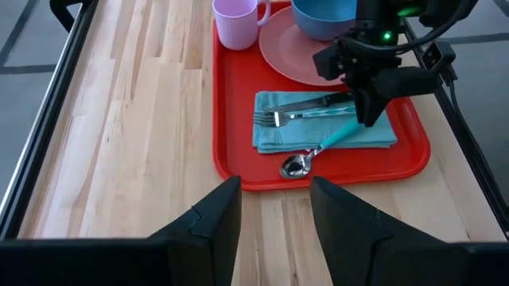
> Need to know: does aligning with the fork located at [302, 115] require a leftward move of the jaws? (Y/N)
N
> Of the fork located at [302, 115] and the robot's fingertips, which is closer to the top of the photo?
the fork located at [302, 115]
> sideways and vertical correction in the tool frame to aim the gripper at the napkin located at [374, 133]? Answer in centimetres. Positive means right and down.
(19, 8)
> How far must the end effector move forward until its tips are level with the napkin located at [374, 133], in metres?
0.33
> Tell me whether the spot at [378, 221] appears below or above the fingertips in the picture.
below
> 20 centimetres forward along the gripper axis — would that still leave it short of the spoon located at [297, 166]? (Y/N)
Y
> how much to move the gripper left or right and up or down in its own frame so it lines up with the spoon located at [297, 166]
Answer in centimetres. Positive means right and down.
(6, 12)
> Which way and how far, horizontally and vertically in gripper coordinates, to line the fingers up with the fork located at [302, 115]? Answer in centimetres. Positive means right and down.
(7, 5)
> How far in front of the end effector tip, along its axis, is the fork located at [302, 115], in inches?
14
